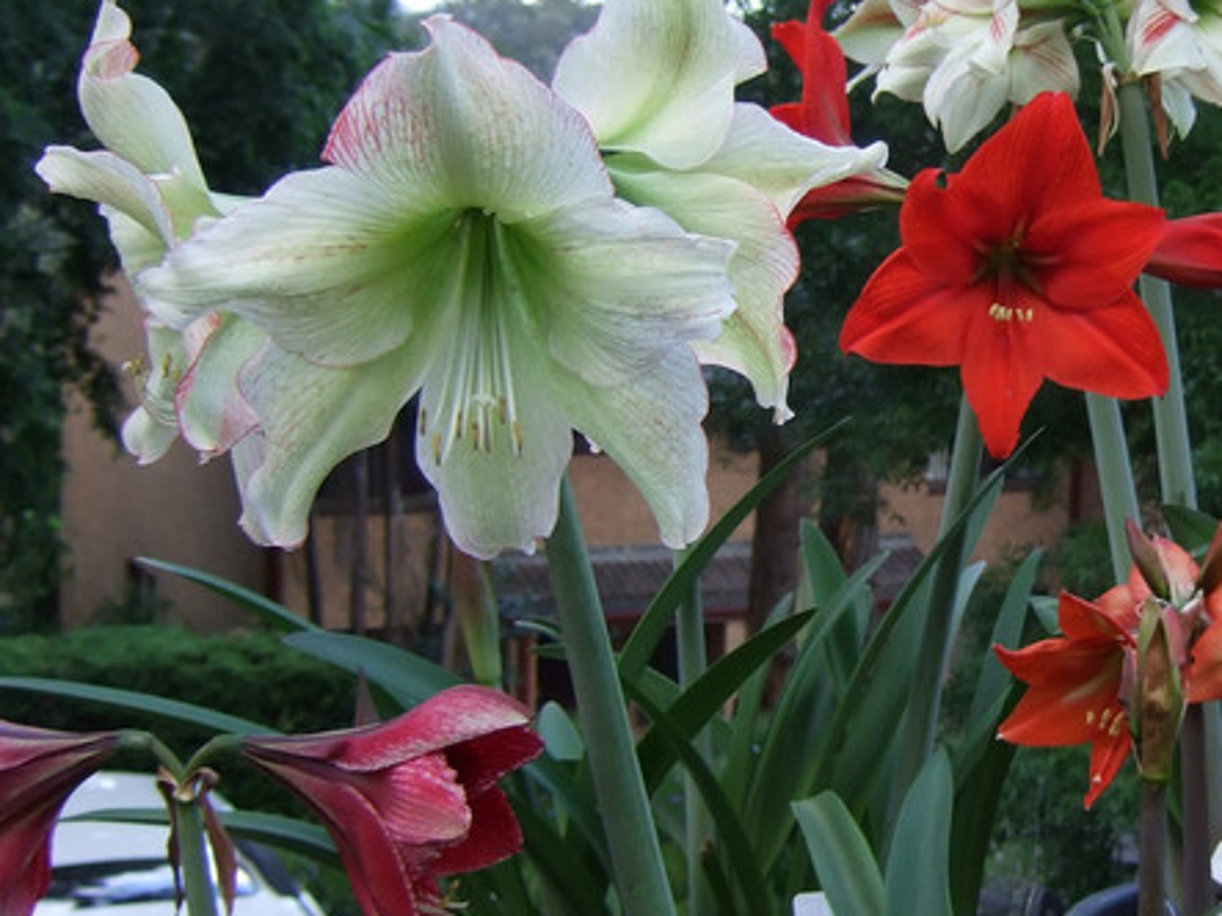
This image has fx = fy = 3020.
Q: Which is the more distant of the green stem at pixel (x=655, y=914) and the point at (x=980, y=37)?
A: point at (x=980, y=37)
Q: the camera and the white amaryllis flower at pixel (x=462, y=304) more than 280 cm apart?
A: no
Q: distance camera the point at (x=622, y=310)
Report lengths in centimetres. No need to be exact. Just the number.
A: 111
Q: For this image, determine the depth of the point at (x=456, y=177). Report lengths in centimetres. No need to be exact. Just the number.
A: 109
Q: how far between the white amaryllis flower at pixel (x=462, y=304) and the green stem at pixel (x=655, y=914)
Report lengths in centimetres. No need to be exact. Just the number.
A: 27
Q: Depth to the point at (x=437, y=197), please. Report lengths in centimetres. No need to be exact. Just the number.
A: 110
